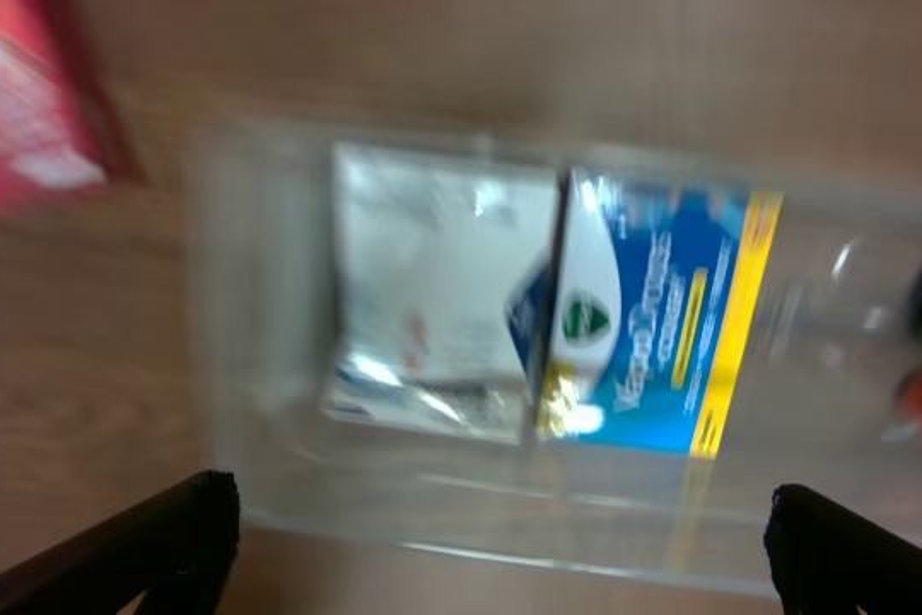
The left/right gap between the gripper fingers and the container at (554, 504) measures 2.8 centimetres right.
Only counting the approach direction, the container at (554, 504) is forward of the fingertip plane by 14.5 centimetres.
